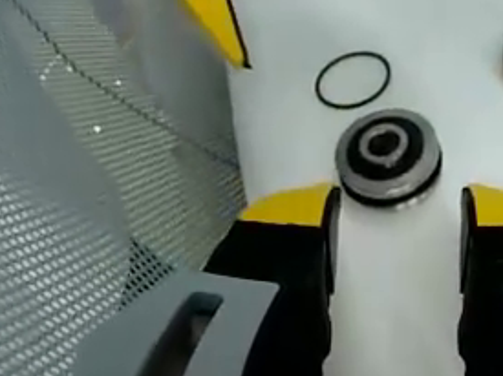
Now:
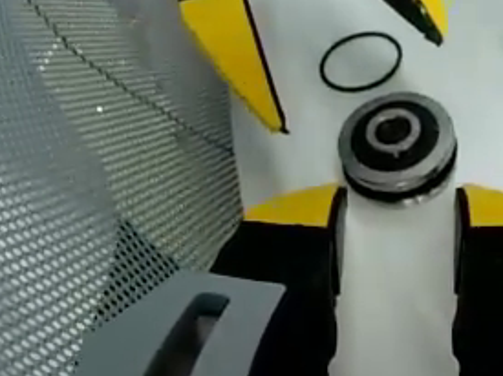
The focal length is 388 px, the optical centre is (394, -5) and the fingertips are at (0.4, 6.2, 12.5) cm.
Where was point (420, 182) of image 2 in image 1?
[409, 189]
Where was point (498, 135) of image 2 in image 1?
[480, 143]
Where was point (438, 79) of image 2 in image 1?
[423, 93]
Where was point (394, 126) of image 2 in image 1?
[384, 140]
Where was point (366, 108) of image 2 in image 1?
[359, 124]
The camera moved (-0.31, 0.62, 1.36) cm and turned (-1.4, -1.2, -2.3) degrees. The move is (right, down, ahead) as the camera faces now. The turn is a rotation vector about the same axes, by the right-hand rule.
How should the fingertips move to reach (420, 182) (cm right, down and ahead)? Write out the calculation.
Same point in image 1: (409, 189)
Lens distortion: too large to triangulate
Estimated depth ≈ 11.6 cm
Right of the camera ≈ 0.8 cm
Down from the camera ≈ 6.1 cm
Offset = (right, down, depth) - fingertips = (0.8, 6.1, 11.6) - (0.4, 6.2, 12.5) = (0.4, -0.1, -0.9) cm
Between the fingers? yes
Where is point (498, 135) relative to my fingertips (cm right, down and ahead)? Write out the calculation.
Same point in image 1: (480, 143)
Lens distortion: noticeable, but triangulation still works here
Corrected for the turn = (480, 143) rotated by (1.4, 1.2, 2.3) degrees = (482, 136)
Shift in x = 482 - 498 = -16 px
Pixels from centre = 482 - 394 = 88 px
Depth = (focal length × move right - pixels from centre × move ahead) / shift = (388 × (-0.31) - 88 × 1.36) / (-16) = (-120.28 - 119.68) / (-16) = -239.96 / (-16) = 15.0 cm
Right of the camera ≈ 4.3 cm
Down from the camera ≈ 5.9 cm
Offset = (right, down, depth) - fingertips = (4.3, 5.9, 15.0) - (0.4, 6.2, 12.5) = (3.9, -0.3, 2.5) cm
Between the fingers? no
